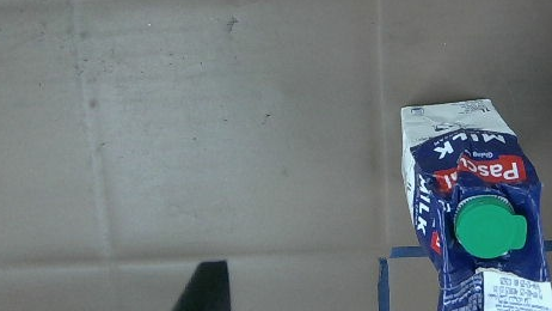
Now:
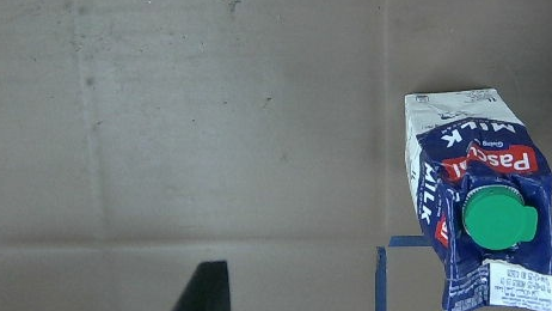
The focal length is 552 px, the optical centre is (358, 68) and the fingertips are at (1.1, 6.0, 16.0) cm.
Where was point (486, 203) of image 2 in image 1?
[476, 213]
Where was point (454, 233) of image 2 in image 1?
[446, 243]
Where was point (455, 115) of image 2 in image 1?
[449, 126]
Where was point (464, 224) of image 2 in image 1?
[456, 234]
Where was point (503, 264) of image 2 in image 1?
[496, 273]
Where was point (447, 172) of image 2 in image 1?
[438, 184]
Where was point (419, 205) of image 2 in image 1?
[415, 216]
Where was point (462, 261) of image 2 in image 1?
[456, 270]
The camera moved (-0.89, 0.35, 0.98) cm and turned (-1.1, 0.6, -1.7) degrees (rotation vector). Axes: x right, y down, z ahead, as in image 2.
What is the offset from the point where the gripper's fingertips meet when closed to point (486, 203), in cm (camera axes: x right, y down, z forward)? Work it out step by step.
Match in image 1: (476, 213)
Lens distortion: small
Without the rotation = (476, 213) rotated by (1.1, -0.6, 1.7) degrees = (465, 205)
Disparity in x = 465 - 486 = -21 px
Pixels from centre = 465 - 358 = 107 px
Depth = (focal length · move right - pixels from centre · move ahead) / disparity = (552 · (-0.89) - 107 · 0.98) / (-21) = (-491.28 - 104.86) / (-21) = -596.14 / (-21) = 28.4 cm
Right of the camera = (x - centre x) · depth / focal length = (486 - 358) · 28.4 / 552 = 6.6 cm
Down from the camera = (y - centre y) · depth / focal length = (203 - 68) · 28.4 / 552 = 6.9 cm
From the fingertips = (right, down, depth) - fingertips = (6.6, 6.9, 28.4) - (1.1, 6.0, 16.0) = (5.5, 0.9, 12.4) cm
Would the fingertips close on that exact spot? no
